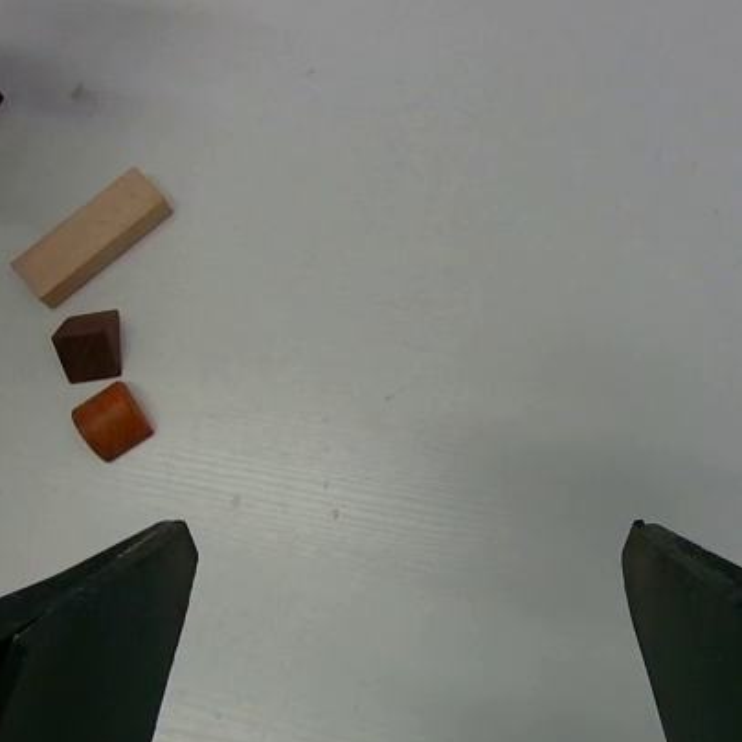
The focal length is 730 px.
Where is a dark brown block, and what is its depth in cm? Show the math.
Location: (87, 344)
Opposite edges: (83, 314), (93, 381)
Apparent size = √((93 - 83)² + (381 - 314)²) = 68 px
True size ≈ 3.7 cm
Depth = focal length · true size / apparent size = 730 · 3.7 / 68 = 39.7 cm
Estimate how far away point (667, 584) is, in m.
0.123
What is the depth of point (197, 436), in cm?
38.5
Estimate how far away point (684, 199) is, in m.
0.409
